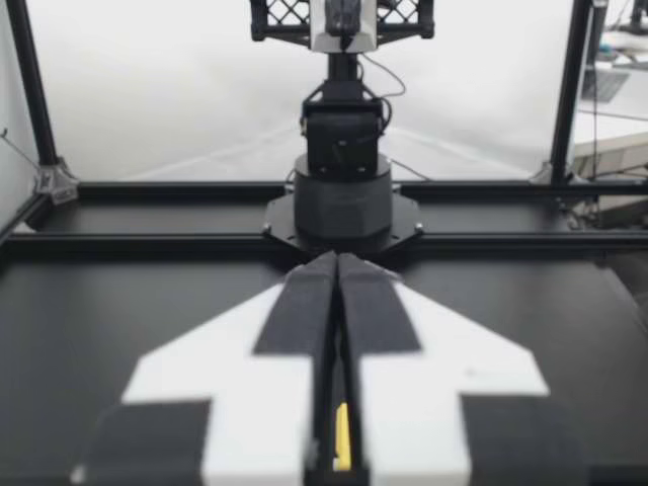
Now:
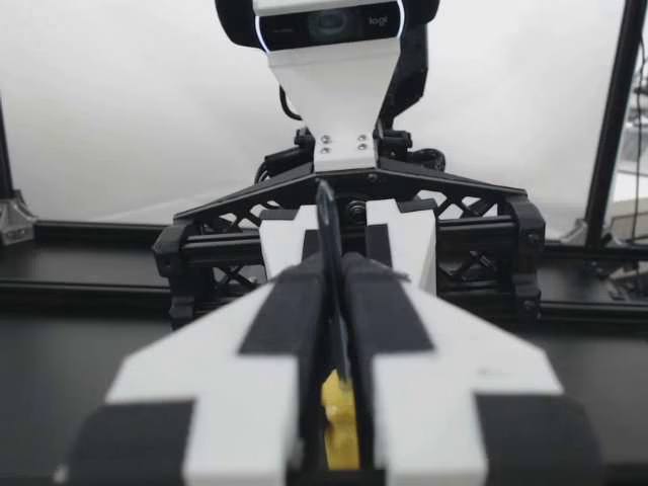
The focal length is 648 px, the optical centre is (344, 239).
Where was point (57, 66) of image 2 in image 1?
[87, 46]
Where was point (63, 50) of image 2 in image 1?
[91, 32]
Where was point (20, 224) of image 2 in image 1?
[65, 186]
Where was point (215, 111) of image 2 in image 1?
[226, 79]
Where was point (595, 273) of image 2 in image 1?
[559, 208]
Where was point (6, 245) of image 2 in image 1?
[55, 204]
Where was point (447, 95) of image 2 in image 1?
[428, 56]
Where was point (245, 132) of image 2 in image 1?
[253, 96]
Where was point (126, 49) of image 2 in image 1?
[145, 28]
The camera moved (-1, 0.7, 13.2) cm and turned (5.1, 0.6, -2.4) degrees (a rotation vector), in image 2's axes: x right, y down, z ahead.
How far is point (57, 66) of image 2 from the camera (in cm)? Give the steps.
In image 1: (87, 46)
Lens distortion: small
Corrected for the turn = (87, 46) rotated by (-5.1, -0.6, 2.4) degrees = (92, 96)
Disparity in x = 92 - 57 = 35 px
Pixels from centre = 92 - 344 = -252 px
Depth = (focal length × move right - pixels from centre × move ahead) / disparity = (648 × (-1) - (-252) × 13.2) / 35 = (-648 - (-3326.4)) / 35 = 2678.4 / 35 = 76.5 cm
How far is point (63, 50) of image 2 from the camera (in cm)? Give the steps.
In image 1: (91, 32)
Lens distortion: small
Corrected for the turn = (91, 32) rotated by (-5.1, -0.6, 2.4) degrees = (97, 83)
Disparity in x = 97 - 63 = 34 px
Pixels from centre = 97 - 344 = -247 px
Depth = (focal length × move right - pixels from centre × move ahead) / disparity = (648 × (-1) - (-247) × 13.2) / 34 = (-648 - (-3260.4)) / 34 = 2612.4 / 34 = 76.8 cm
